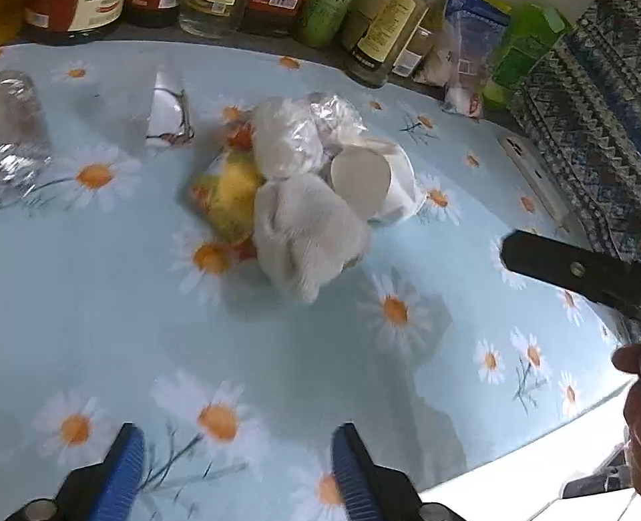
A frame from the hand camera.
Of the surface at column 555, row 359 and the surface at column 262, row 448, which is a longer way from the camera?
a) the surface at column 555, row 359 b) the surface at column 262, row 448
a
Of the surface at column 491, row 111 and the surface at column 456, row 438, which is a longer way from the camera?
a) the surface at column 491, row 111 b) the surface at column 456, row 438
a
Of the surface at column 83, row 65 and the surface at column 230, row 441, which is a longer way from the camera?
a) the surface at column 83, row 65 b) the surface at column 230, row 441
a
